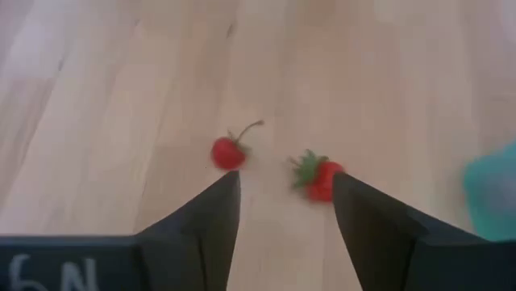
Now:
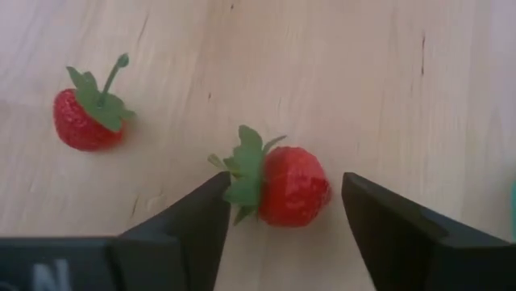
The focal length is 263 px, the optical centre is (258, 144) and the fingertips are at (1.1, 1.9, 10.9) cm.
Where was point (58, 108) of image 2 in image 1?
[217, 146]
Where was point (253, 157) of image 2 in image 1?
[312, 162]
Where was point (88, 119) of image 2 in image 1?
[234, 151]
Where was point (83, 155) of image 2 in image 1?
[224, 171]
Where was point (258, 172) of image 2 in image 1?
[314, 169]
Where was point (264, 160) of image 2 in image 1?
[317, 164]
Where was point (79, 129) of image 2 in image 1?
[229, 156]
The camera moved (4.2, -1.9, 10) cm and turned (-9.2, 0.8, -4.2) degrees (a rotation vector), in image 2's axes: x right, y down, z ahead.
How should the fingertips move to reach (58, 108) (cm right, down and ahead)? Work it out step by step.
In image 1: (217, 146)
Lens distortion: small
With the camera's turn undone = (217, 146) rotated by (9.2, -0.8, 4.2) degrees = (214, 100)
Parallax in x = 214 - 58 = 156 px
Pixels from centre = 214 - 258 = -44 px
Depth = (focal length × move right - pixels from centre × move ahead) / parallax = (263 × 4.2 - (-44) × 10) / 156 = (1104.6 - (-440)) / 156 = 1544.6 / 156 = 9.9 cm
Right of the camera = (x - centre x) × depth / focal length = (58 - 258) × 9.9 / 263 = -7.5 cm
Down from the camera = (y - centre y) × depth / focal length = (108 - 144) × 9.9 / 263 = -1.4 cm
Offset = (right, down, depth) - fingertips = (-7.5, -1.4, 9.9) - (1.1, 1.9, 10.9) = (-8.6, -3.3, -1.0) cm
Between the fingers? no
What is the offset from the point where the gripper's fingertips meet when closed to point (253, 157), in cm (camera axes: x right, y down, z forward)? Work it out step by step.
In image 1: (312, 162)
Lens distortion: small
With the camera's turn undone = (312, 162) rotated by (9.2, -0.8, 4.2) degrees = (308, 123)
Parallax in x = 308 - 253 = 55 px
Pixels from centre = 308 - 258 = 50 px
Depth = (focal length × move right - pixels from centre × move ahead) / parallax = (263 × 4.2 - 50 × 10) / 55 = (1104.6 - 500) / 55 = 604.6 / 55 = 11.0 cm
Right of the camera = (x - centre x) × depth / focal length = (253 - 258) × 11.0 / 263 = -0.2 cm
Down from the camera = (y - centre y) × depth / focal length = (157 - 144) × 11.0 / 263 = 0.5 cm
Offset = (right, down, depth) - fingertips = (-0.2, 0.5, 11.0) - (1.1, 1.9, 10.9) = (-1.3, -1.4, 0.1) cm
Between the fingers? maybe
